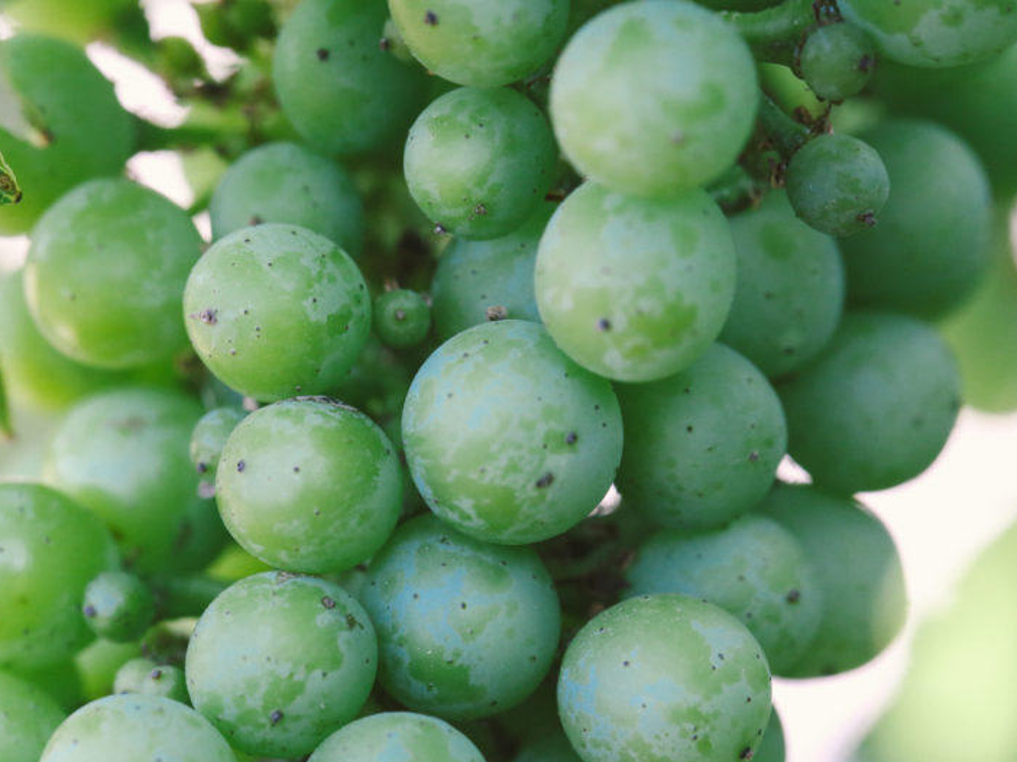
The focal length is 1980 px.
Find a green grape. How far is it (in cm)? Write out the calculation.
Position in the image: (511, 434)
Edge pixels: (434, 352), (585, 514)
Apparent span = √((585 - 434)² + (514 - 352)²) = 221 px
Physical span ≈ 1.3 cm
Depth = focal length × physical span / apparent span = 1980 × 1.3 / 221 = 11.6 cm
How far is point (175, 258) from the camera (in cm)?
14.2
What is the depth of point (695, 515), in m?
0.132
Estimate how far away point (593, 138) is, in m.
0.109
